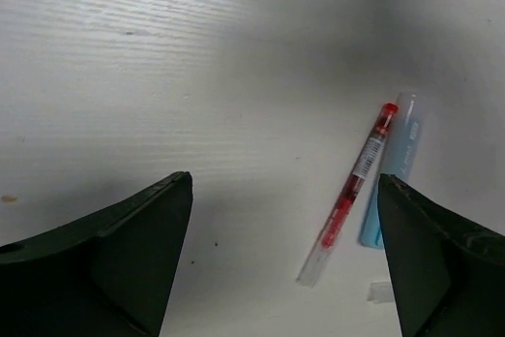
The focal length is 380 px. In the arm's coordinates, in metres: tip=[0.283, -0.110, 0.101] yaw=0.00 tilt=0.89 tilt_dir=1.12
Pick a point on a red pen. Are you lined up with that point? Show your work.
Red pen: at (311, 271)
Going straight down, the gripper lands at: (218, 153)
Offset right in the image ≈ 0.065 m
Offset up in the image ≈ -0.089 m
Image right, in the arm's axes = (cos(yaw), sin(yaw)) = (cos(0.00), sin(0.00)) = (1.000, 0.000)
Image up, in the arm's axes = (-sin(yaw), cos(yaw)) = (0.000, 1.000)
Move = offset right * image right + offset up * image up = 0.065 * (1.000, 0.000) + (-0.089) * (0.000, 1.000) = (0.065, -0.089) m
New position = tip + move = (0.283, -0.110) + (0.065, -0.089) = (0.348, -0.199) m
Distance to move = sqrt(0.065^2 + (-0.089)^2) = 0.110 m
Lined up (within 0.02 m)? 0.110 >= 0.02, so no
